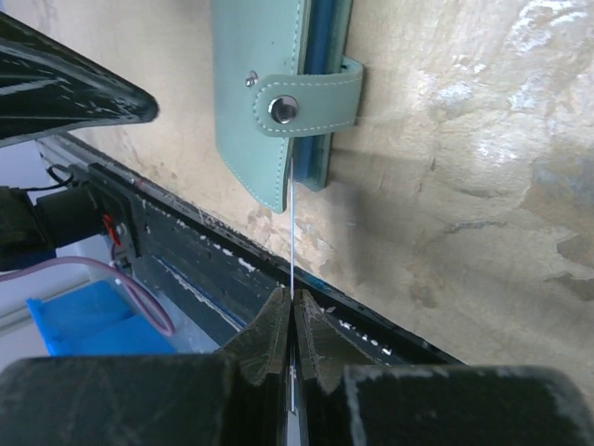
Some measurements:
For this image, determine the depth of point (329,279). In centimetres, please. 21.5 centimetres
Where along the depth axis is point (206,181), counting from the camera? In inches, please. 11.0 inches
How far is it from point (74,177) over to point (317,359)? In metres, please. 0.554 metres
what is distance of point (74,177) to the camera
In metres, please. 0.536 metres
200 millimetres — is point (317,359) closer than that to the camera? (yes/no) yes
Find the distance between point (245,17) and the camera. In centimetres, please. 15.5 centimetres
